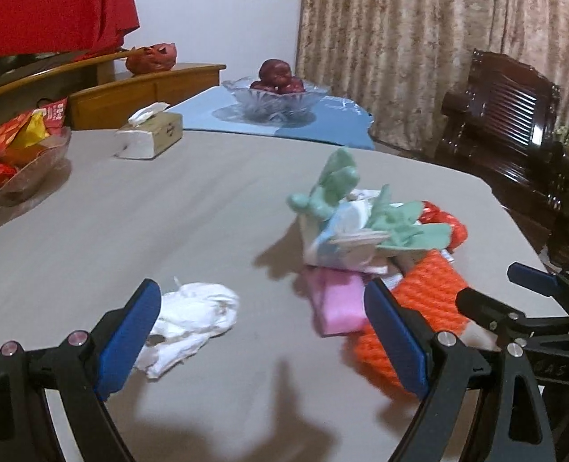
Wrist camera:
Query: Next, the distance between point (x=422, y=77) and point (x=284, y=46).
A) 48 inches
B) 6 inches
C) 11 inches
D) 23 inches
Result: A
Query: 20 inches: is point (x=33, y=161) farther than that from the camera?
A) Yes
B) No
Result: B
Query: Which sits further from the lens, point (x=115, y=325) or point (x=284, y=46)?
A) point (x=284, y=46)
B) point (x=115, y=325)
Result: A
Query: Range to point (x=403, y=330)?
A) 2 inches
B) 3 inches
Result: B
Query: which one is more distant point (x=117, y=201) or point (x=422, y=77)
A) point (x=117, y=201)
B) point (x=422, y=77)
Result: B
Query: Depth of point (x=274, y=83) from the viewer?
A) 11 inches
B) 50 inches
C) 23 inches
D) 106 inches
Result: C
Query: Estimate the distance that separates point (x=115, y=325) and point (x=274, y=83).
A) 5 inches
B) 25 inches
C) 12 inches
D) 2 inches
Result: B
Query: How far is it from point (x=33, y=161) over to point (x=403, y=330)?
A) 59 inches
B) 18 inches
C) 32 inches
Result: B
